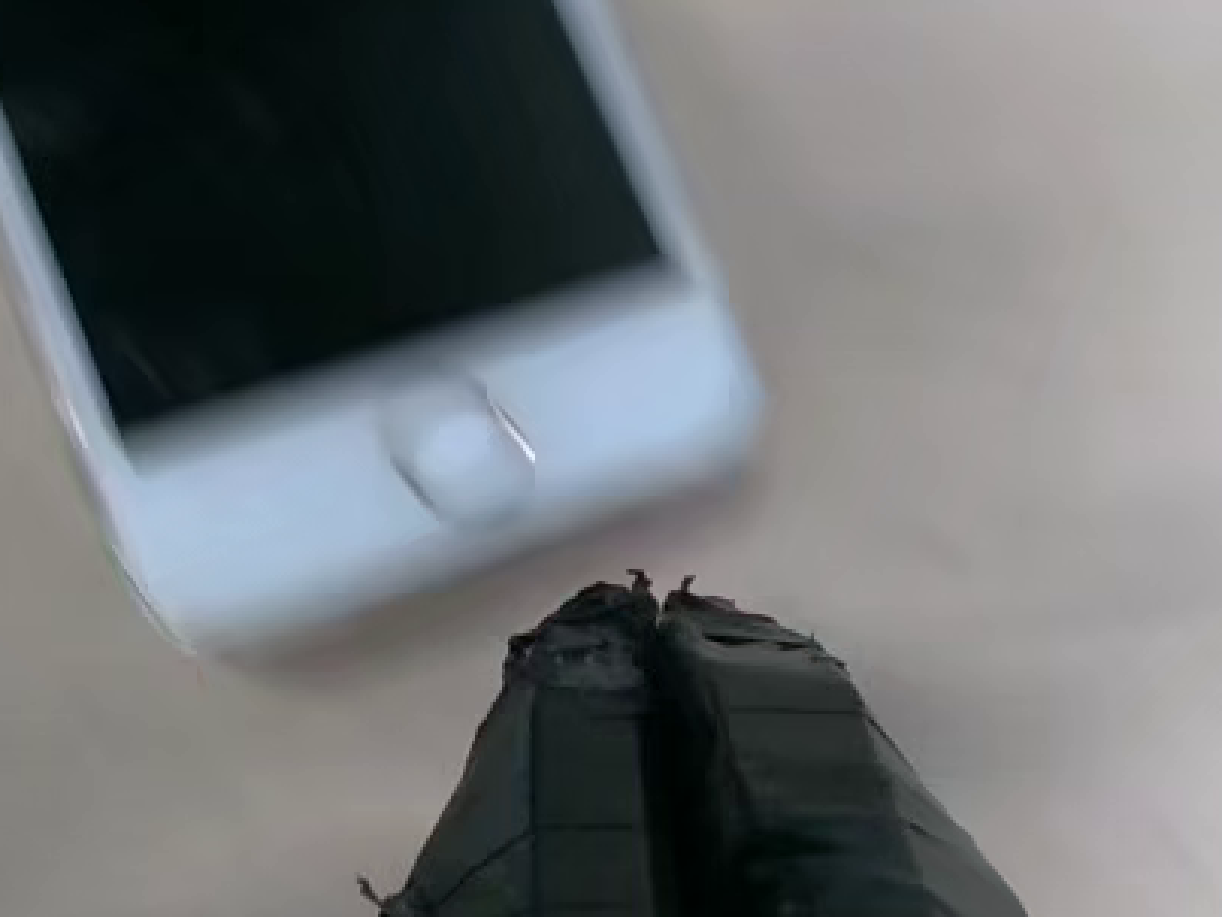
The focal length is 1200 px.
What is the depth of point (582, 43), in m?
0.116
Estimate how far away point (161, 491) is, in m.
0.099
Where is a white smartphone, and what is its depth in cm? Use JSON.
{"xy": [370, 289], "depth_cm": 10.6}
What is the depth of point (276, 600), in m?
0.100
